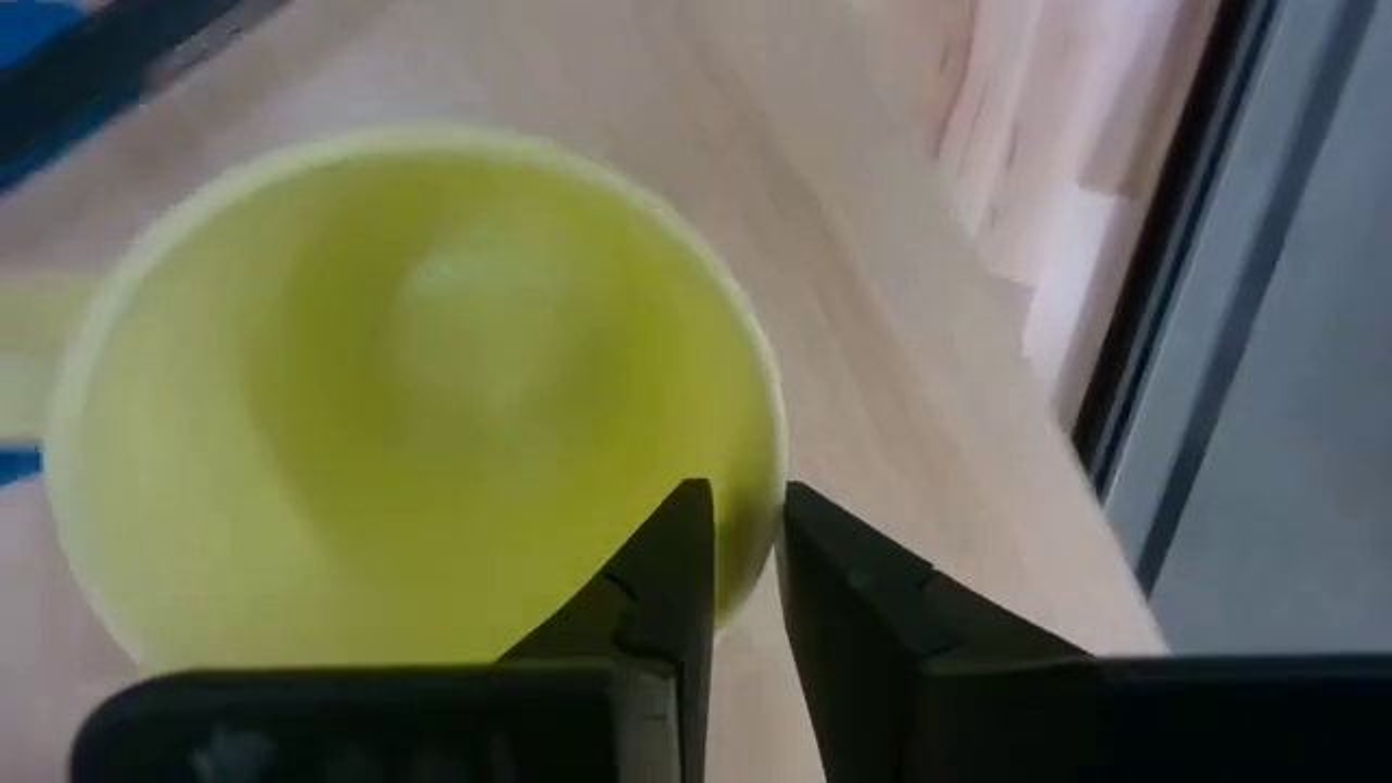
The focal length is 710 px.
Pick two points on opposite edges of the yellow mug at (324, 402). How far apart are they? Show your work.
Real size ≈ 8.3 cm
Edge pixels: (51, 419), (772, 376)
Size in pixels = √((772 - 51)² + (419 - 376)²) = 722 px
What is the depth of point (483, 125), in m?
0.161
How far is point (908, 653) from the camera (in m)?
0.062
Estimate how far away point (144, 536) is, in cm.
8.9
